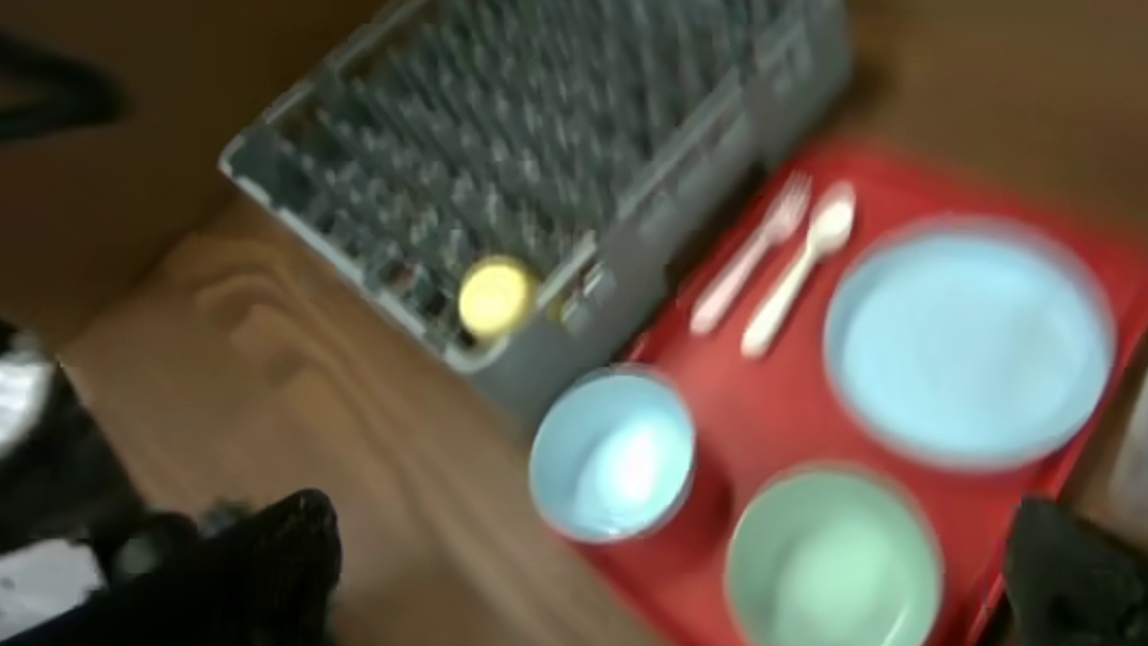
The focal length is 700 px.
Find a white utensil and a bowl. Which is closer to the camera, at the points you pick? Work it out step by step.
White utensil: at (833, 217), depth ≈ 58.4 cm
Bowl: at (833, 559), depth ≈ 43.9 cm
Compare the depths: 43.9 < 58.4
Answer: bowl
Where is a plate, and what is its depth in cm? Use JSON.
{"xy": [970, 335], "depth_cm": 50.0}
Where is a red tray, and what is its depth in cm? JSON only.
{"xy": [775, 423], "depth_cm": 50.6}
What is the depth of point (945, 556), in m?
0.43
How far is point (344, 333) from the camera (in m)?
0.68
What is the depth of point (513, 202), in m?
0.71
